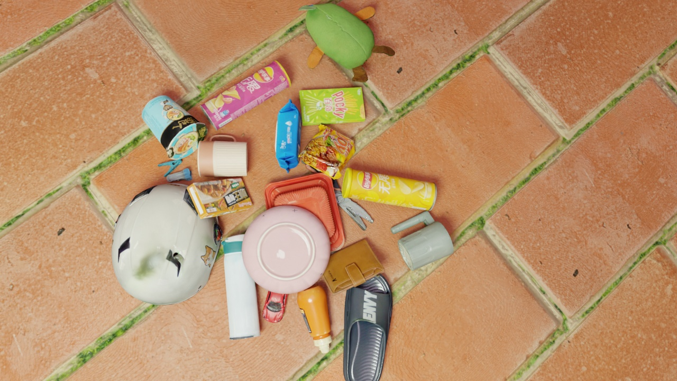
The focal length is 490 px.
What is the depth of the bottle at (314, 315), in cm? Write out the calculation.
Edges: (304, 290), (328, 351)
Physical size across the line of sight ≈ 14.6 cm
Size in pixels = √((328 − 304)² + (351 − 290)²) = 66 px
Distance = focal length × physical size / size in pixels = 490 × 14.6 / 66 = 108.4 cm
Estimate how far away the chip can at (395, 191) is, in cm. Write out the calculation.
Edges: (342, 182), (436, 198)
Physical size across the line of sight ≈ 22.2 cm
Size in pixels = √((436 − 342)² + (198 − 182)²) = 95 px
Distance = focal length × physical size / size in pixels = 490 × 22.2 / 95 = 114.5 cm
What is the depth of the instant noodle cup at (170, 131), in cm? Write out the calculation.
Edges: (143, 108), (196, 148)
Physical size across the line of sight ≈ 15.2 cm
Size in pixels = √((196 − 143)² + (148 − 108)²) = 66 px
Distance = focal length × physical size / size in pixels = 490 × 15.2 / 66 = 112.8 cm
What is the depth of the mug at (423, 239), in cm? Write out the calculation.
Edges: (399, 250), (446, 229)
Physical size across the line of sight ≈ 12.0 cm
Size in pixels = √((446 − 399)² + (250 − 229)²) = 51 px
Distance = focal length × physical size / size in pixels = 490 × 12.0 / 51 = 115.3 cm
